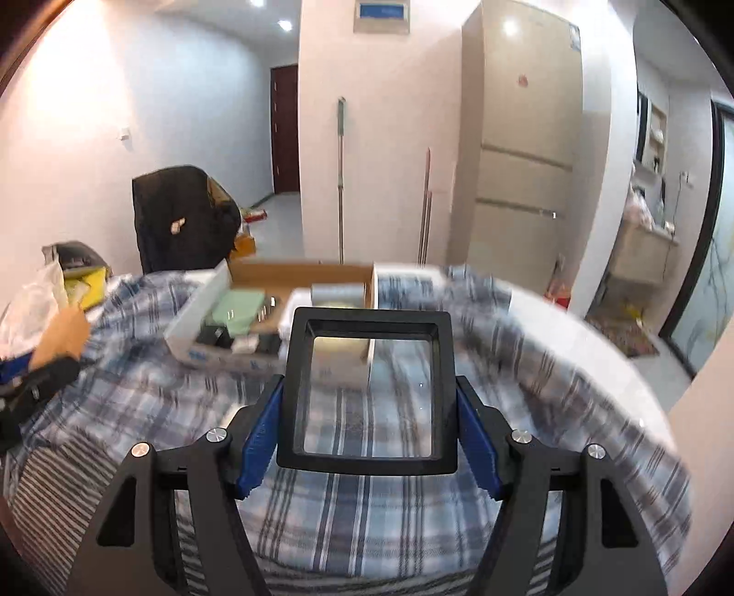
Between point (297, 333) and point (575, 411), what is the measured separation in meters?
0.262

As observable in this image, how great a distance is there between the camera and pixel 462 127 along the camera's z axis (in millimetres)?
1251

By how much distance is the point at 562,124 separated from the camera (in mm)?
836

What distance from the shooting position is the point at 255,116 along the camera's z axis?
119.88 inches

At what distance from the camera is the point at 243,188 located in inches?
124.52

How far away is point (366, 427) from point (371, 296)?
171mm

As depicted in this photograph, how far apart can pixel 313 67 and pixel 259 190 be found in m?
2.787

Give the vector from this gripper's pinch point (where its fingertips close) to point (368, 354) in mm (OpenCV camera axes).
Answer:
(1, 9, 134)

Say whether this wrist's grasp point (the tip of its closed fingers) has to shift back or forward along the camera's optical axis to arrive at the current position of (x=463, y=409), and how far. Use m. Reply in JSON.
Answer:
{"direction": "back", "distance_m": 0.036}

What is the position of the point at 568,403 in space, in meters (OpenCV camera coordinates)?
(0.197, 0.095, 0.211)

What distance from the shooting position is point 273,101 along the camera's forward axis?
10.834 feet

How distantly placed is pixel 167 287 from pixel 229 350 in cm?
23.2

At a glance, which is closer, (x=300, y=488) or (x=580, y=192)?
(x=300, y=488)

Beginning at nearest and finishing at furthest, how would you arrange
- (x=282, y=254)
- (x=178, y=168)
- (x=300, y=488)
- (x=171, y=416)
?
(x=300, y=488)
(x=171, y=416)
(x=178, y=168)
(x=282, y=254)

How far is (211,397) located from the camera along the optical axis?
0.250 meters

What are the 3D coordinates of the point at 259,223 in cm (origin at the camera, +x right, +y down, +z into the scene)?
(-120.8, -94.3, 296.8)

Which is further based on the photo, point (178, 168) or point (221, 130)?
point (221, 130)

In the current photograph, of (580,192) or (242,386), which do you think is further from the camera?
(580,192)

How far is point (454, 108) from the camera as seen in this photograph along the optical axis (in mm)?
1268

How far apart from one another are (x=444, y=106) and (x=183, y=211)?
1551 millimetres

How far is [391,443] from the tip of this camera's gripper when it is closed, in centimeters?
12.8

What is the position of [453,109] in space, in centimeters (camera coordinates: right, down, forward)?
(50.2, -112.7, 127.1)

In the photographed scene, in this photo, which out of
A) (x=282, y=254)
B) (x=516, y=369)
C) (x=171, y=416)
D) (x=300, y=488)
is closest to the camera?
(x=300, y=488)

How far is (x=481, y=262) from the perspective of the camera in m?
1.303

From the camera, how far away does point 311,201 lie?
1660 millimetres

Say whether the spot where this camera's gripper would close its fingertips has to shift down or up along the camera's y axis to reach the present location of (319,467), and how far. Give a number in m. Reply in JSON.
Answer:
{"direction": "down", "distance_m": 0.023}

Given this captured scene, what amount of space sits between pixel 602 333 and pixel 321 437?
6.843 ft
